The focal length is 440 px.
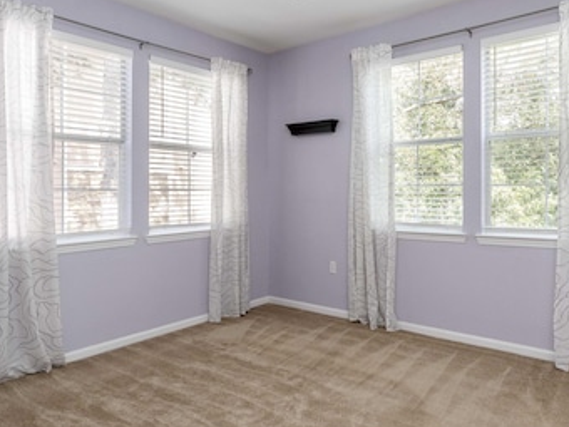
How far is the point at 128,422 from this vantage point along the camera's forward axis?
251 cm

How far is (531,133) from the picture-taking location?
2927 mm

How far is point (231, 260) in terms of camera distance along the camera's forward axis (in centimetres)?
434

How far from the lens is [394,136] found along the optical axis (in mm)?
3718

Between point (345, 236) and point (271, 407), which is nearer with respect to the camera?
point (271, 407)

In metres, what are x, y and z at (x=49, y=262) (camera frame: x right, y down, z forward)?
(-1.53, 0.31, 3.27)

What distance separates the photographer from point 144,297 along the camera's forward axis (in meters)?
3.88

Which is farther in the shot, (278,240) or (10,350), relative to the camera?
(278,240)

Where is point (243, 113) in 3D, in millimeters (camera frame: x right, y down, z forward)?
(-358, -987, 4334)

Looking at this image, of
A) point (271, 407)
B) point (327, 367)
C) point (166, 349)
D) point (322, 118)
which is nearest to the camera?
point (271, 407)

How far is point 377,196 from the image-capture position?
12.5 ft

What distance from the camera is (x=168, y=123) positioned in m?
4.00

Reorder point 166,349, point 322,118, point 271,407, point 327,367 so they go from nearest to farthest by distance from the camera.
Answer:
1. point 271,407
2. point 327,367
3. point 166,349
4. point 322,118

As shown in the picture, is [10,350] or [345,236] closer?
[10,350]

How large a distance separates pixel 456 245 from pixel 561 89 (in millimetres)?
1384

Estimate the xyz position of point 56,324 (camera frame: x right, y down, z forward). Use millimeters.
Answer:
(-1493, 730, 3311)

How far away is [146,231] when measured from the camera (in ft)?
12.7

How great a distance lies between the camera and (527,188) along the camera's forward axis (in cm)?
299

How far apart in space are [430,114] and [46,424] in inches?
127

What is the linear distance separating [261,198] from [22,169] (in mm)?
2183

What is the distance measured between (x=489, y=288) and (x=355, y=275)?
1200mm

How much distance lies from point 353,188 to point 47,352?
100 inches

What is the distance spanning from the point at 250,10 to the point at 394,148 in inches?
65.0
